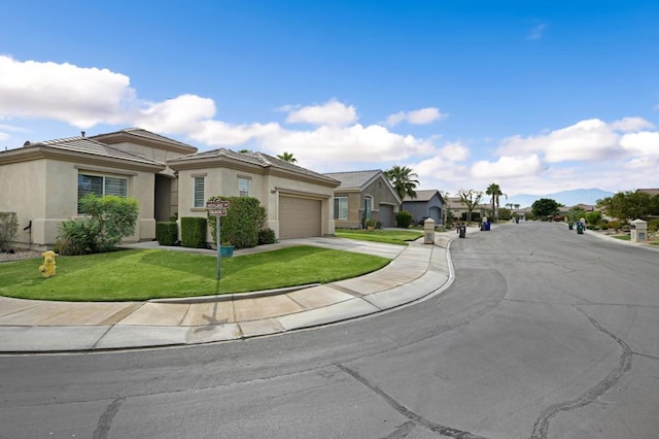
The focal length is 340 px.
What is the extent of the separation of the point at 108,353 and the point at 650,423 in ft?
21.8

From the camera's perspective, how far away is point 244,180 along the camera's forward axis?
635 inches

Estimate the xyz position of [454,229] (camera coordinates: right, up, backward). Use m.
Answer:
(15.70, -1.23, -42.06)

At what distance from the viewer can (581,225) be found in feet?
116

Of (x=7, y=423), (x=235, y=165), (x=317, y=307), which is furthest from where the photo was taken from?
(x=235, y=165)

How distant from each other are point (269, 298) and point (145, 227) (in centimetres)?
1232

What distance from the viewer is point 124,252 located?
1317cm

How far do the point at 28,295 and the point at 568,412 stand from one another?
10.3 metres

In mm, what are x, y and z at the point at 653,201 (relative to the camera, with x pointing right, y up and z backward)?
(28544, 1588, -29547)

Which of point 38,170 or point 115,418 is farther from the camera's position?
point 38,170

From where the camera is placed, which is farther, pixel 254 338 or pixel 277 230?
pixel 277 230

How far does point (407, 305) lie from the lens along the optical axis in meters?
7.73

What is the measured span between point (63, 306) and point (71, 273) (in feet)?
11.2

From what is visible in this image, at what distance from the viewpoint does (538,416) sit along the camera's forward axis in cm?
340

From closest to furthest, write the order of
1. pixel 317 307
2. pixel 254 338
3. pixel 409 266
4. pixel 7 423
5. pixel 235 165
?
pixel 7 423 → pixel 254 338 → pixel 317 307 → pixel 409 266 → pixel 235 165

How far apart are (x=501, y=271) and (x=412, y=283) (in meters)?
4.43

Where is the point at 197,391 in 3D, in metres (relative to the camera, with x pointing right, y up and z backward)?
(-1.55, -2.01, -3.94)

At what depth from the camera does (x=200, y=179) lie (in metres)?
15.7

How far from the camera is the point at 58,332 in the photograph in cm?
564

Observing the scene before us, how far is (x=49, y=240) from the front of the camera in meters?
13.9

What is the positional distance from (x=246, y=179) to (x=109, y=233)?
6.06 metres

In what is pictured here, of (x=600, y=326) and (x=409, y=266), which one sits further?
(x=409, y=266)

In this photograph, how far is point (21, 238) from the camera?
14.5 meters
